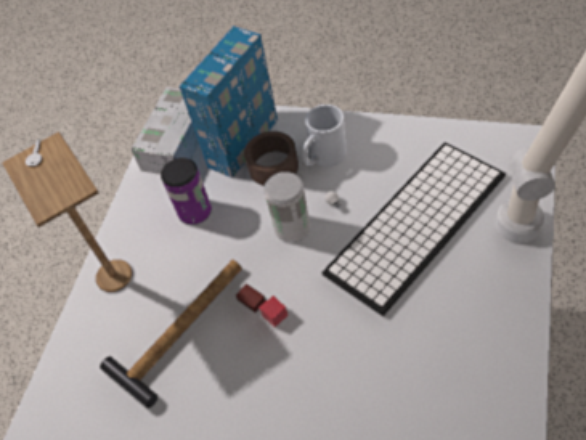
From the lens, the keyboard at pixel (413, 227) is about 1181 mm away.
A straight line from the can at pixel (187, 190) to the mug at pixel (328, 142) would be 272 mm long.
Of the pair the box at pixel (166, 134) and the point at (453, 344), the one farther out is the box at pixel (166, 134).
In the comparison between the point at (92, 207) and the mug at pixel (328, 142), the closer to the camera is the mug at pixel (328, 142).
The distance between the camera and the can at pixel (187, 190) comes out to 1180 mm.
